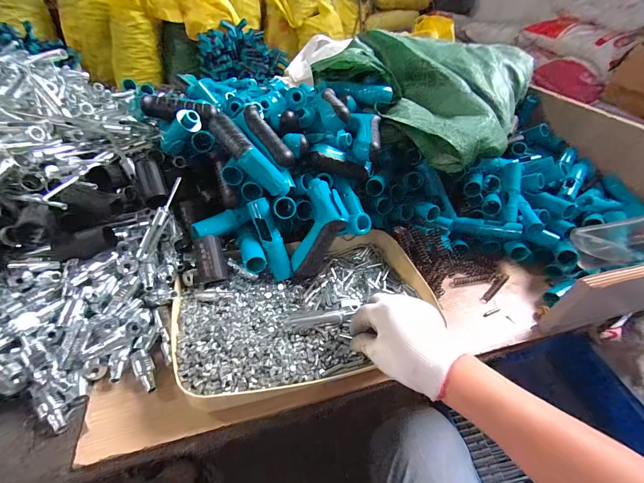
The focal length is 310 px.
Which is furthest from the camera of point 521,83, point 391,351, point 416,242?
point 521,83

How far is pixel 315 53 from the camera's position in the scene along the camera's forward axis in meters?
1.719

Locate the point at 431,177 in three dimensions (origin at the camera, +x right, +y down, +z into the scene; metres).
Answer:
(0.186, -0.110, 0.523)

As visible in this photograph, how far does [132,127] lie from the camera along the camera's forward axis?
0.511m

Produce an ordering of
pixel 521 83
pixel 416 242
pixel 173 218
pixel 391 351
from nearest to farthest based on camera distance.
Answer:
pixel 391 351 < pixel 173 218 < pixel 416 242 < pixel 521 83

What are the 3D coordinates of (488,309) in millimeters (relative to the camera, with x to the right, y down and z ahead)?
(256, 105, 473)

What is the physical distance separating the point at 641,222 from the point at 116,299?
77.4 centimetres

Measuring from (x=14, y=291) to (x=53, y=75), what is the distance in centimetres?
59.5

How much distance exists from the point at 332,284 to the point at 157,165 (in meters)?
0.313

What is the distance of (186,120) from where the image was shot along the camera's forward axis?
0.456 m

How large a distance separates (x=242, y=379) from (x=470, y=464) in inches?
14.74

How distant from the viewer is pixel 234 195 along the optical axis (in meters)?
0.440

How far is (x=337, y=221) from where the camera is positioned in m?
0.422

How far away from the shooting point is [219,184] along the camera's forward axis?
0.463 meters

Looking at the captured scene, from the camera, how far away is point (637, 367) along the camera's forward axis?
48.2cm

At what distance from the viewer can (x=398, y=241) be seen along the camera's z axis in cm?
50.1

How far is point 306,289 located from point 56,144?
44.0 centimetres

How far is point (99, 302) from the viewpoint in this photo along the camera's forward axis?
0.366 m

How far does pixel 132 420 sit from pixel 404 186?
488 millimetres

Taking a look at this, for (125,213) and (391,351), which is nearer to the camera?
(391,351)

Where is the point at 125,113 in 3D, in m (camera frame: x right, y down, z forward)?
(-0.358, -0.232, 0.560)

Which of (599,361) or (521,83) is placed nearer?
(599,361)

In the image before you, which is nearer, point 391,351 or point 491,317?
point 391,351
